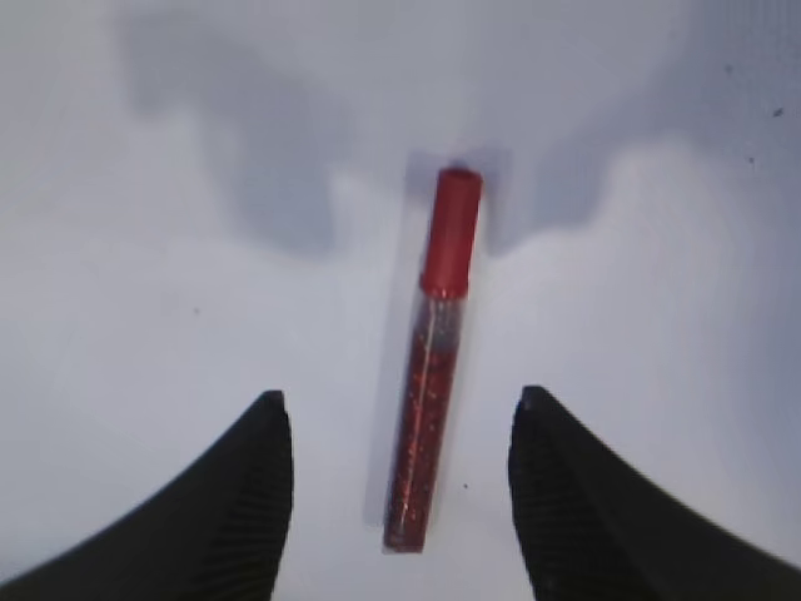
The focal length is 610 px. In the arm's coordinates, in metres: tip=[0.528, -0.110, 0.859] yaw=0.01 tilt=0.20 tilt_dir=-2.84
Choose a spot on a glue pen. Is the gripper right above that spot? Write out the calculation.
Glue pen: pixel (432, 362)
Spot straight below the gripper: (429, 286)
Gap right in the picture ≈ 0.002 m
Gap up in the picture ≈ -0.024 m
Picture right, in the arm's axes = (cos(yaw), sin(yaw)) = (cos(0.01), sin(0.01)) = (1.000, 0.010)
Picture up, in the arm's axes = (-sin(yaw), cos(yaw)) = (-0.010, 1.000)
Move = gap right × picture right + gap up × picture up = 0.002 × (1.000, 0.010) + (-0.024) × (-0.010, 1.000) = (0.002, -0.024) m
Goal = tip + move = (0.528, -0.110) + (0.002, -0.024) = (0.530, -0.134) m
Length of the move = √(0.002² + (-0.024)²) = 0.024 m
Lined up (within 0.02 m)? 0.024 ≥ 0.02, so no
